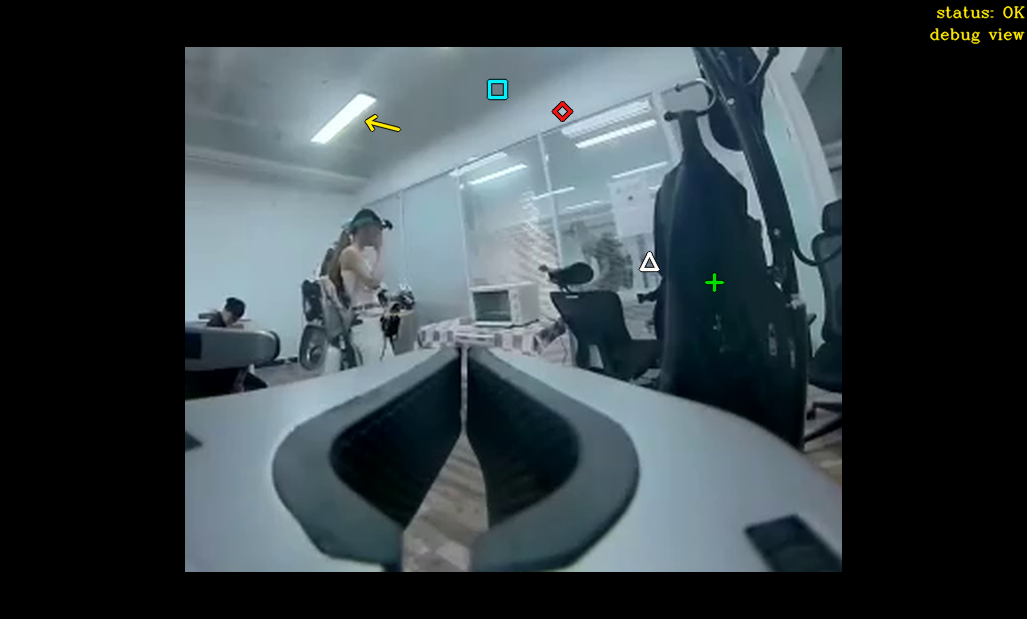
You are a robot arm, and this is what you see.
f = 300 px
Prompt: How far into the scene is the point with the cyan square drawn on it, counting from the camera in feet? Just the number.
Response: 8.3

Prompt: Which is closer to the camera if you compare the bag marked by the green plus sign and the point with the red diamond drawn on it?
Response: bag marked by the green plus sign

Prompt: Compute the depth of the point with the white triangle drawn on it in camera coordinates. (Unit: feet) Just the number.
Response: 7.2

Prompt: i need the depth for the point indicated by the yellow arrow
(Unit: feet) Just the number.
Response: 10.5

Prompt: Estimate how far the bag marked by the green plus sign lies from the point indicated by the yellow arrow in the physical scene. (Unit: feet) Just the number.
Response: 14.3

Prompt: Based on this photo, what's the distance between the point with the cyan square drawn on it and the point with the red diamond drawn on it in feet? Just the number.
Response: 2.8

